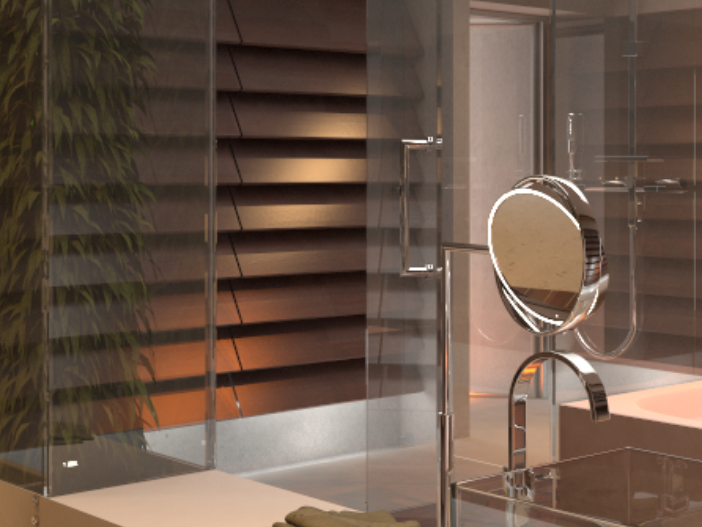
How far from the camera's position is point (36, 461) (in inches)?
104

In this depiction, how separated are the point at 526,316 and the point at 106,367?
1233 millimetres

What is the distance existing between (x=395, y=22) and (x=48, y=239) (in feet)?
6.75

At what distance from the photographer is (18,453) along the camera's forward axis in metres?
2.71

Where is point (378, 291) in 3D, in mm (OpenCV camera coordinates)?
(94, 93, 4674)

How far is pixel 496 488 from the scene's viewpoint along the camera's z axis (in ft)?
5.91

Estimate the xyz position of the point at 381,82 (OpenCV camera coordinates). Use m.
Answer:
(0.10, -0.60, 4.59)

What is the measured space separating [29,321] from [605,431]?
1.94 m

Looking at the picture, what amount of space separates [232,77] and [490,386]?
5.36 feet

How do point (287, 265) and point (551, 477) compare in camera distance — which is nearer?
point (551, 477)

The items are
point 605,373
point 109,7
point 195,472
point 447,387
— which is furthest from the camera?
point 605,373

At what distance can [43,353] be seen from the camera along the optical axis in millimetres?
2619

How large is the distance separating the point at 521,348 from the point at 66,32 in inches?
120

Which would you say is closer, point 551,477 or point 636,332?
point 551,477

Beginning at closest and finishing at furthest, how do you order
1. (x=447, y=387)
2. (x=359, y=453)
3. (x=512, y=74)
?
(x=447, y=387) → (x=512, y=74) → (x=359, y=453)

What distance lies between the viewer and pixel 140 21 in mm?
2674

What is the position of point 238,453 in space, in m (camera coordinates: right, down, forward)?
(-0.46, 0.79, 5.99)

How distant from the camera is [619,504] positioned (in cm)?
195

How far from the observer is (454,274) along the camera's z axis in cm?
508

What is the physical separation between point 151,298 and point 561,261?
1312mm

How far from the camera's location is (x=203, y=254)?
2.79m

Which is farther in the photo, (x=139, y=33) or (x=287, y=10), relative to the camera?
(x=287, y=10)

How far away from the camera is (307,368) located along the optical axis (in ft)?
19.9
